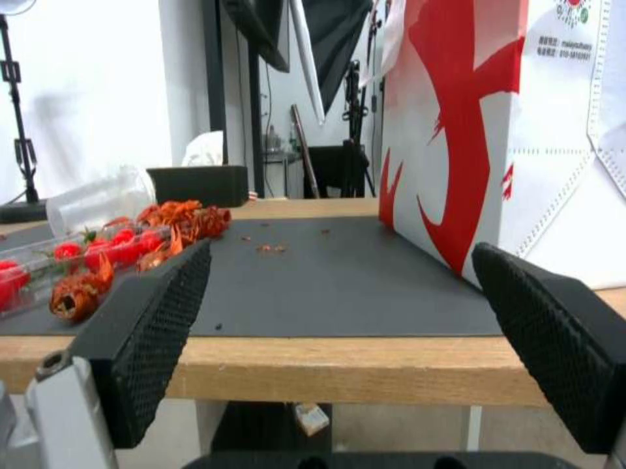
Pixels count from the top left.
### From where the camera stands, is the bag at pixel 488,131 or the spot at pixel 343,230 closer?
Pretty sure it's the bag at pixel 488,131.

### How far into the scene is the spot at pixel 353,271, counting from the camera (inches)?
Its depth is about 13.9 in.

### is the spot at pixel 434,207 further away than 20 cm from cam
yes

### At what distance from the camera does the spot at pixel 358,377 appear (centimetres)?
20.6 cm, roughly.

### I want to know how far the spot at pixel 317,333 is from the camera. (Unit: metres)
Estimated at 0.240 m.

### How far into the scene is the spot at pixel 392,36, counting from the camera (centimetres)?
31.9 cm or so.

